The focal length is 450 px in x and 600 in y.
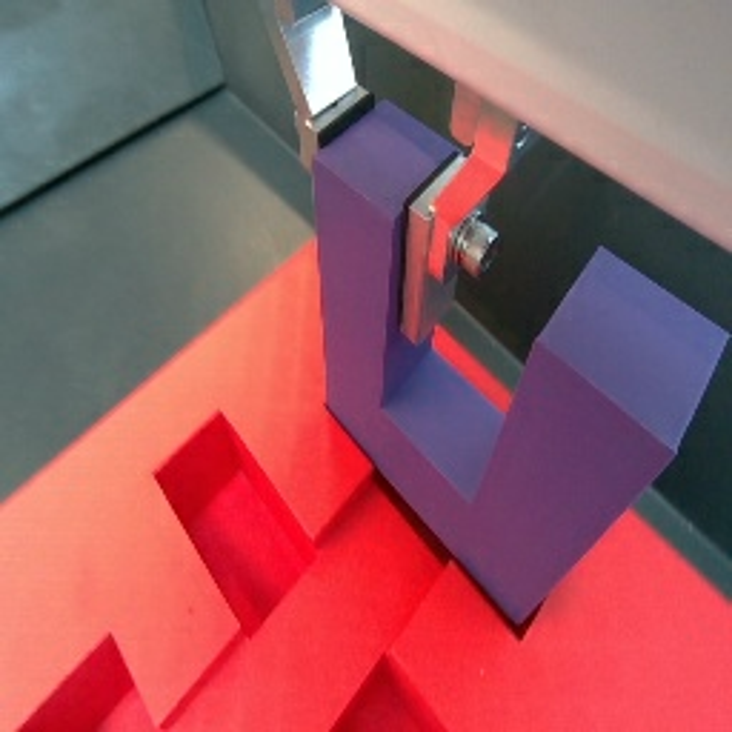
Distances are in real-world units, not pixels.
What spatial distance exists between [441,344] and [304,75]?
11.8cm

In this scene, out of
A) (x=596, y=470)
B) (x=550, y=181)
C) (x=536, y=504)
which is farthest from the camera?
(x=550, y=181)

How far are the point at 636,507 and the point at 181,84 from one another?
0.413 meters

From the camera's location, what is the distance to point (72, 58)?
0.346 m

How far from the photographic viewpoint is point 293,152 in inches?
14.31

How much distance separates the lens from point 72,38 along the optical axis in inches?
13.62

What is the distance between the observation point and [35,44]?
0.334 metres

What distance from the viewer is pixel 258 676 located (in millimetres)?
159

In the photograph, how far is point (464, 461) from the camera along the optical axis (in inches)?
6.27

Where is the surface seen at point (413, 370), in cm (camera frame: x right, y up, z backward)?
(2.2, -0.1, -17.7)

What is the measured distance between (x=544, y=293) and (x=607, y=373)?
170mm

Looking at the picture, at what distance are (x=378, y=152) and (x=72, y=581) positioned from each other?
0.519ft

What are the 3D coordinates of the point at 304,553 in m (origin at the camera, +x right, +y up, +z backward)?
(-0.024, -0.062, -0.197)

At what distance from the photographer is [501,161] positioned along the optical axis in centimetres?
10.3

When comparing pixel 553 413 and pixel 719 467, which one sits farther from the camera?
pixel 719 467

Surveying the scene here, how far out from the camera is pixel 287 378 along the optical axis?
0.205 metres

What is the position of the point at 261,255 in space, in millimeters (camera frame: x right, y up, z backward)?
(-67, 58, -312)

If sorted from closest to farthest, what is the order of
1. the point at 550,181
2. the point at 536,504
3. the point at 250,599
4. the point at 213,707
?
the point at 536,504 < the point at 213,707 < the point at 250,599 < the point at 550,181

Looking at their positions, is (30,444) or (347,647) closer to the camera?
(347,647)

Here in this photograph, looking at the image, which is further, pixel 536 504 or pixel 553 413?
pixel 536 504

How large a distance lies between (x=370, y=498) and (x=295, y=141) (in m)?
0.250

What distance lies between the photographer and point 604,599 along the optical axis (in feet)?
0.534

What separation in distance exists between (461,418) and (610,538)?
0.070 metres
